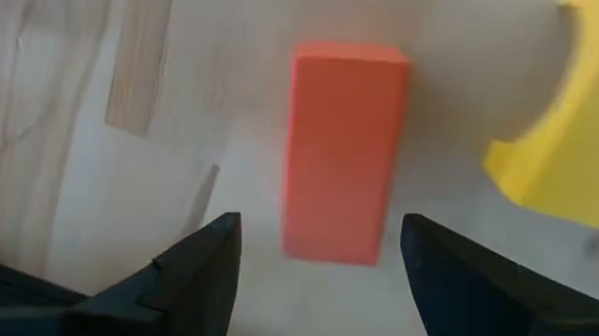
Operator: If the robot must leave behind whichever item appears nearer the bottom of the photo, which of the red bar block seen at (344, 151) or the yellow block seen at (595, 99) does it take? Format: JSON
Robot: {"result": "the yellow block"}
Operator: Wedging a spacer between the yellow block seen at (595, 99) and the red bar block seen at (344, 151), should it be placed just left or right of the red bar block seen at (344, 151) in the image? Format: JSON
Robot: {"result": "right"}
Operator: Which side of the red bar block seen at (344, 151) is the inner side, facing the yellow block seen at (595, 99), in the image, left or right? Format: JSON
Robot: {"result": "right"}
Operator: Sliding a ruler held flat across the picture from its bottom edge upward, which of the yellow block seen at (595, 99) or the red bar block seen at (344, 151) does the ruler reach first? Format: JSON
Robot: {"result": "the red bar block"}
